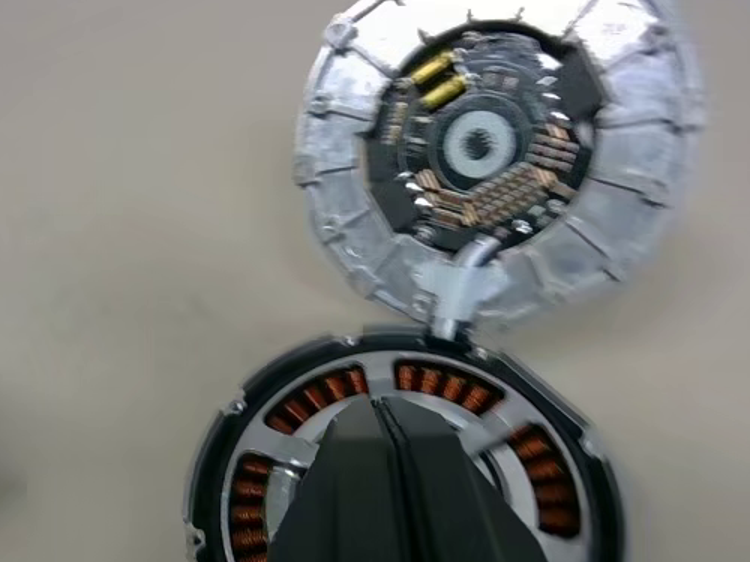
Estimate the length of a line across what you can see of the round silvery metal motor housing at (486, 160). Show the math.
Actual span ≈ 9.1 cm
Opposite edges: (296, 160), (690, 160)
Span in pixels = 690 − 296 = 394 px
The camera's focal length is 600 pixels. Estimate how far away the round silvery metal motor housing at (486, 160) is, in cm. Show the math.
Depth = focal length × actual span ÷ span in pixels = 600 × 9.1 ÷ 394 = 13.9 cm
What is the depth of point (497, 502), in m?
0.069
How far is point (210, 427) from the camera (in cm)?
12.6
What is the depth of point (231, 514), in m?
0.118
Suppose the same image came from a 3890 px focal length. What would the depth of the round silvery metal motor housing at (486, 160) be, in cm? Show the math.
Depth = focal length × actual span ÷ span in pixels = 3890 × 9.1 ÷ 394 = 89.8 cm
